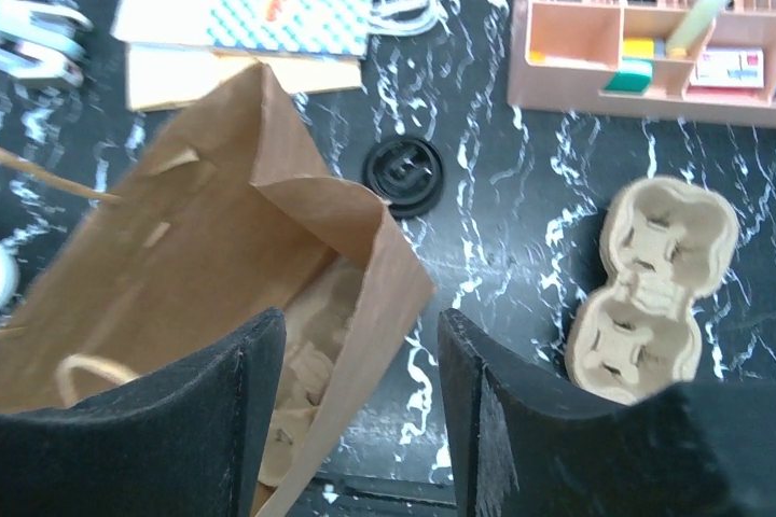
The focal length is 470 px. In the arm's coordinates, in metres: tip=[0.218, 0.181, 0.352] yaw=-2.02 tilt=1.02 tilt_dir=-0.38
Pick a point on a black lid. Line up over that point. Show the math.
Black lid: at (402, 169)
Spot straight below the gripper: (405, 325)
Offset right in the picture ≈ 0.001 m
Offset up in the picture ≈ 0.159 m
Picture right, in the arm's axes = (cos(yaw), sin(yaw)) = (cos(-2.02), sin(-2.02)) = (-0.434, -0.901)
Picture up, in the arm's axes = (-sin(yaw), cos(yaw)) = (0.901, -0.434)
Move = offset right × picture right + offset up × picture up = 0.001 × (-0.434, -0.901) + 0.159 × (0.901, -0.434) = (0.143, -0.070) m
New position = tip + move = (0.218, 0.181) + (0.143, -0.070) = (0.361, 0.111) m
Distance to move = √(0.143² + (-0.070)²) = 0.159 m
Lined up to begin with (within 0.02 m)? 0.159 ≥ 0.02, so no
